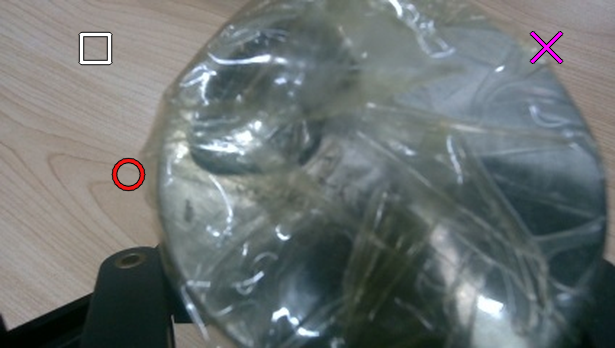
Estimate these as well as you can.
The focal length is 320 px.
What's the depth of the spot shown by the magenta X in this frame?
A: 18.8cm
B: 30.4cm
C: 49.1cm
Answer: A
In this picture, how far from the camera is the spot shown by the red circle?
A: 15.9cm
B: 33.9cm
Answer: A
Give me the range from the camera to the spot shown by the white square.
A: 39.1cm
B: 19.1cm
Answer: B
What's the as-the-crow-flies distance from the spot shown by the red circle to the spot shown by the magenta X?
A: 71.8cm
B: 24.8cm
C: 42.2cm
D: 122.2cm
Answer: B
